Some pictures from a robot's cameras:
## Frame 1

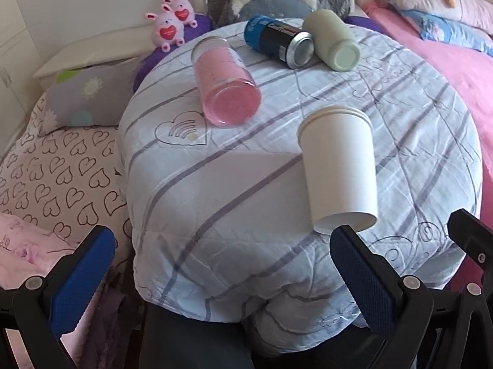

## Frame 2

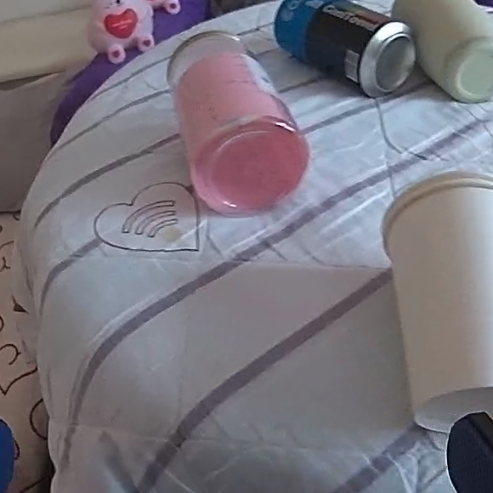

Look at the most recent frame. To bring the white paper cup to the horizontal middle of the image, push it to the left.
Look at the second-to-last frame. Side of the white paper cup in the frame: right.
